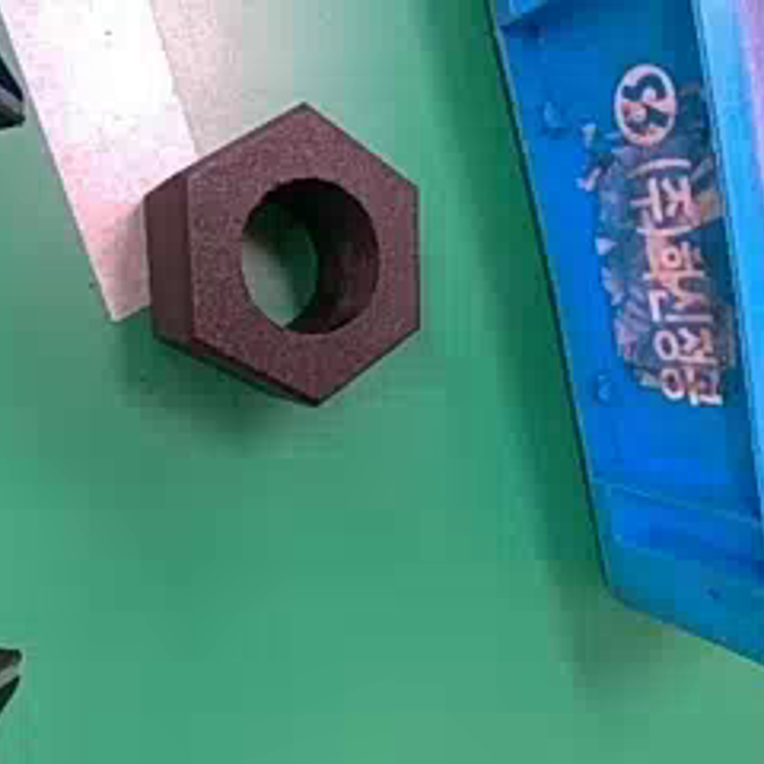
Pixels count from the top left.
Q: How wide does the hand have to open to take the nut (cm)? Roughly is fine. Spell it out.
A: Nine centimetres.
